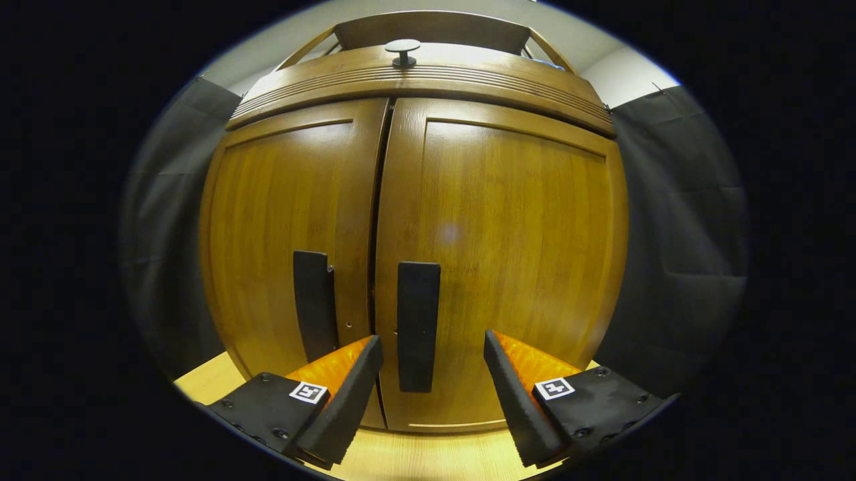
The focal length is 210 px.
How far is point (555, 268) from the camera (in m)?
0.186
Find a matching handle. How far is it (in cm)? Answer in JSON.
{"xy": [314, 304], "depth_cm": 14.8}
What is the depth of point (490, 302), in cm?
19.0
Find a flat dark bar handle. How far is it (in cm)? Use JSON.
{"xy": [417, 325], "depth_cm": 15.6}
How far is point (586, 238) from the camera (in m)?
0.182
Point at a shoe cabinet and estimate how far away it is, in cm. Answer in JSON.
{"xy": [414, 220], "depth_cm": 18.4}
